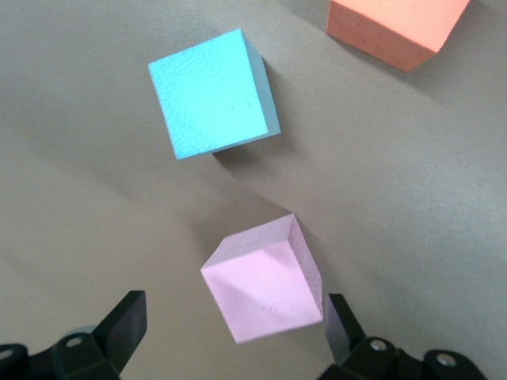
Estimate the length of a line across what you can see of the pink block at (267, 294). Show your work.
Physical size ~ 7.7 cm
Edge pixels: (245, 231), (281, 331)
Apparent size = sqrt((281 - 245)**2 + (331 - 231)**2) = 106 px
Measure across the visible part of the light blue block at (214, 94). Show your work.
Physical size ~ 6.0 cm
Edge pixels: (199, 44), (231, 146)
Apparent size = sqrt((231 - 199)**2 + (146 - 44)**2) = 107 px
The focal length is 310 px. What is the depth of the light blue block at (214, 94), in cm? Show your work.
Depth = focal length * physical size / apparent size = 310 * 6.0 / 107 = 17.4 cm
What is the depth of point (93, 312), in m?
0.301
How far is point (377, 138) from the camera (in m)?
0.224
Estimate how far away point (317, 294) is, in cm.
21.0
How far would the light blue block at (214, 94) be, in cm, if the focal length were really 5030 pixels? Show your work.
Depth = focal length * physical size / apparent size = 5030 * 6.0 / 107 = 282.1 cm
